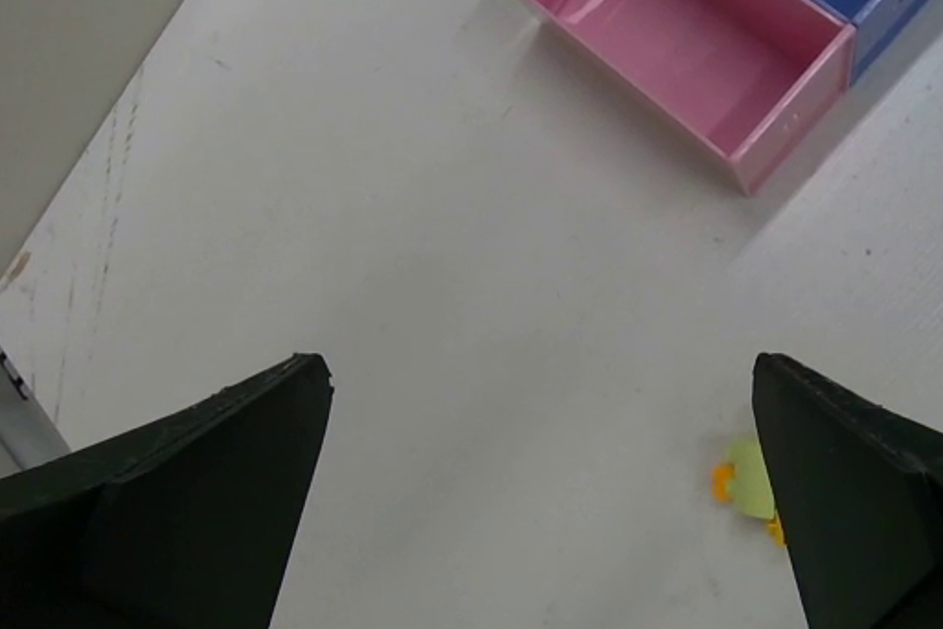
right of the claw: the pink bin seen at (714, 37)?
Yes
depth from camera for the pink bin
Approx. 38.5 cm
